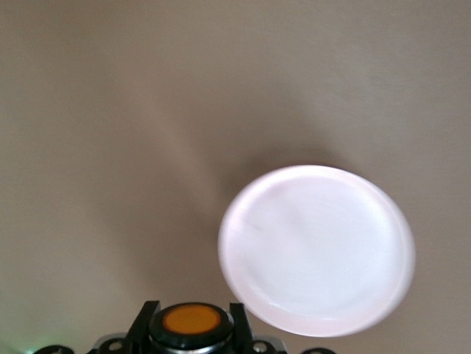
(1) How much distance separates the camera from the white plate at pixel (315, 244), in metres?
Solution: I'd say 0.333 metres.
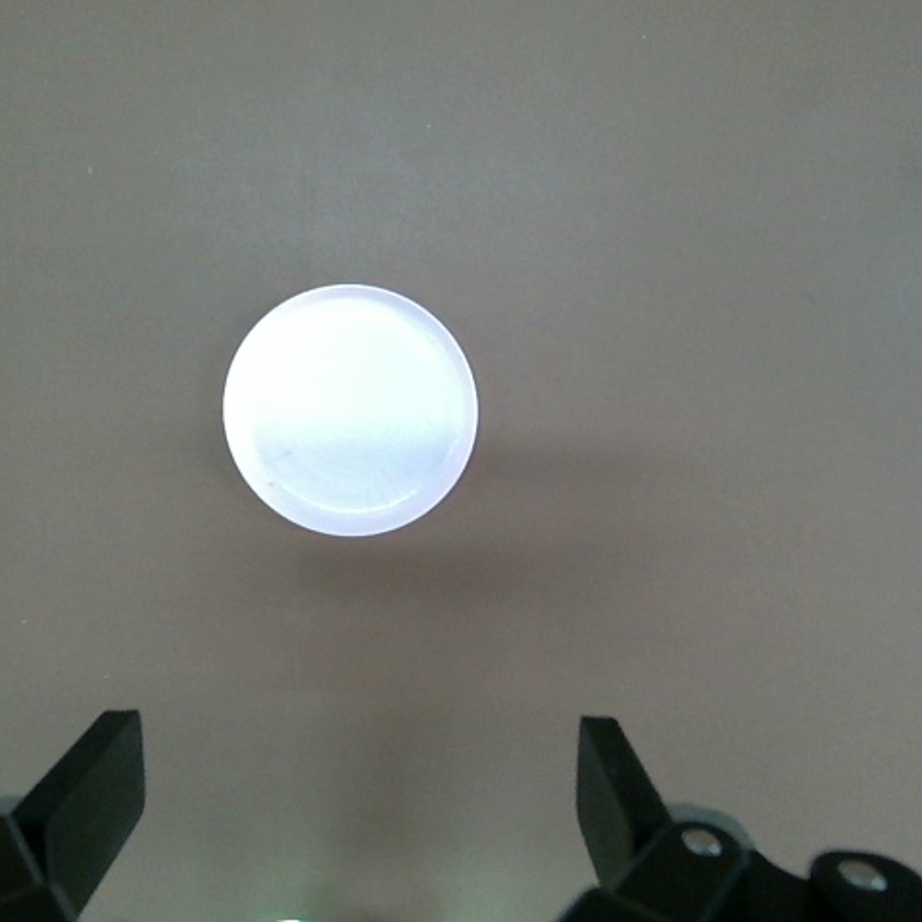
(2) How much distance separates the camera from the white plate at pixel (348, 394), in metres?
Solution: I'd say 0.548 metres.
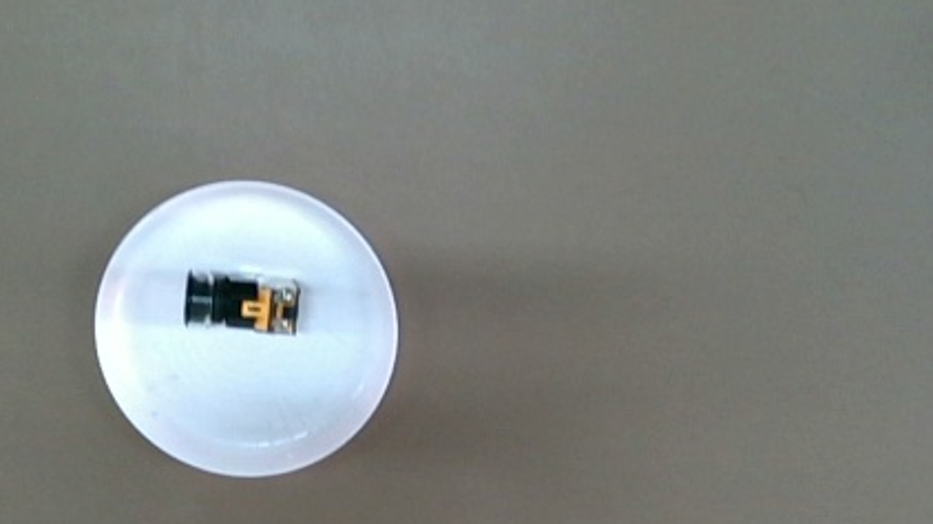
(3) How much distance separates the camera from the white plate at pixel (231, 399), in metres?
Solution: I'd say 0.544 metres.
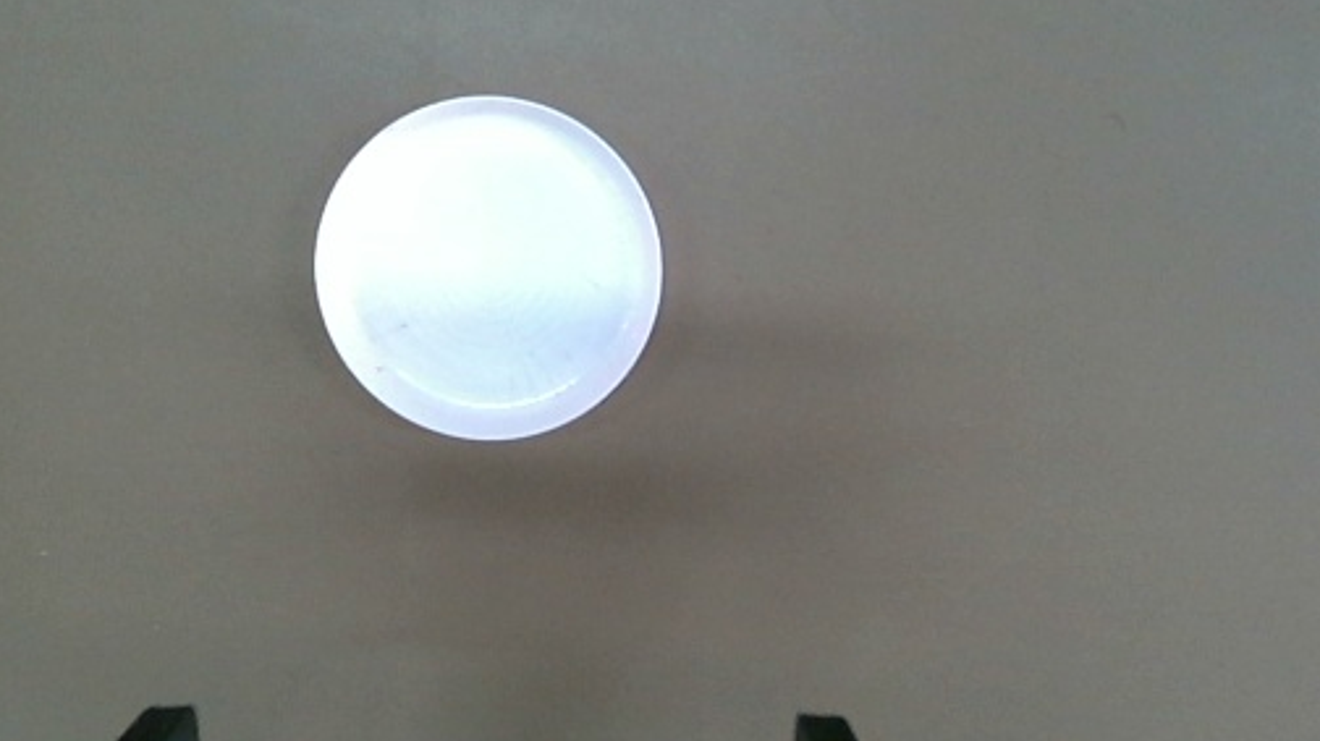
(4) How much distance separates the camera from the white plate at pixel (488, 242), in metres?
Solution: I'd say 0.546 metres.
